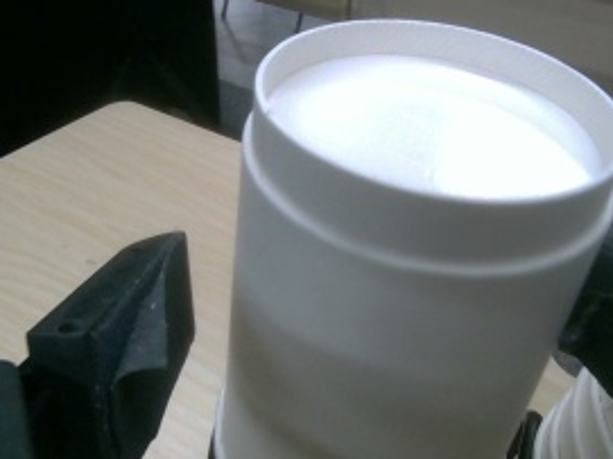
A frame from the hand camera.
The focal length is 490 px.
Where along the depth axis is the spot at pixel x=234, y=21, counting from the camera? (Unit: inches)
98.0 in
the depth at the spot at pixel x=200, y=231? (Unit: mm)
433 mm
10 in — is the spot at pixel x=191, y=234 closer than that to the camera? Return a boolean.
False
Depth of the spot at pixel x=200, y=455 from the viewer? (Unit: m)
0.290 m
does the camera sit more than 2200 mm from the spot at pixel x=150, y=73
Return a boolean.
False
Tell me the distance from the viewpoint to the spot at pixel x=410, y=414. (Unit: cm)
7.6 cm
